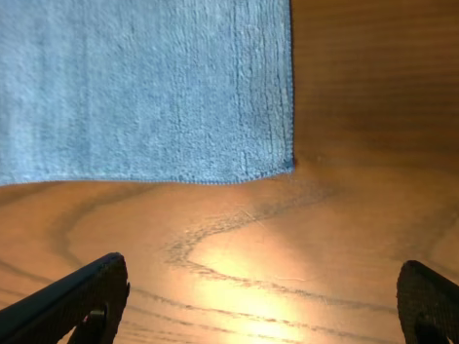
What direction, left or right, puts the gripper in line with the cloth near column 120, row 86? left
How far to go forward till I'm level with the cloth (cm)? 13.8
